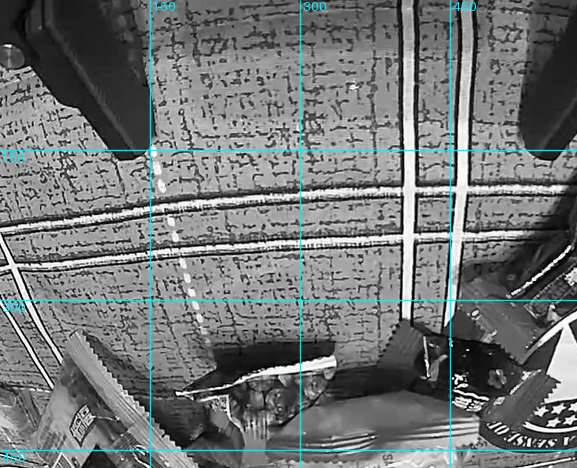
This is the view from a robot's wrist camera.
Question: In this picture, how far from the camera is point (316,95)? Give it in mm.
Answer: 111 millimeters

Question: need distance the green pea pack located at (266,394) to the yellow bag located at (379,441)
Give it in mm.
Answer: 39 millimeters

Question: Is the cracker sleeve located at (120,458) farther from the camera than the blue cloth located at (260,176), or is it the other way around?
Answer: The cracker sleeve

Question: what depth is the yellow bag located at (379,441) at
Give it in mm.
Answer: 127 millimeters

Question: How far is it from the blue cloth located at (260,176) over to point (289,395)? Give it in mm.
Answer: 71 millimeters

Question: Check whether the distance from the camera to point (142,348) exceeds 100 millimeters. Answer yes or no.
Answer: Yes

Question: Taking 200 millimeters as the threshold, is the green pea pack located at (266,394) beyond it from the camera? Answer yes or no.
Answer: No

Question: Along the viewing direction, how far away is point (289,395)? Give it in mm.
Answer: 143 millimeters

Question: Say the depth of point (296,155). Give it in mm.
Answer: 119 millimeters

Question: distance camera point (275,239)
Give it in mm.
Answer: 133 millimeters

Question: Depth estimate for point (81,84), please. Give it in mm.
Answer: 79 millimeters

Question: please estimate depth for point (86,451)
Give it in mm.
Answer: 160 millimeters

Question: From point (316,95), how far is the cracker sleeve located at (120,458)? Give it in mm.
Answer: 143 millimeters

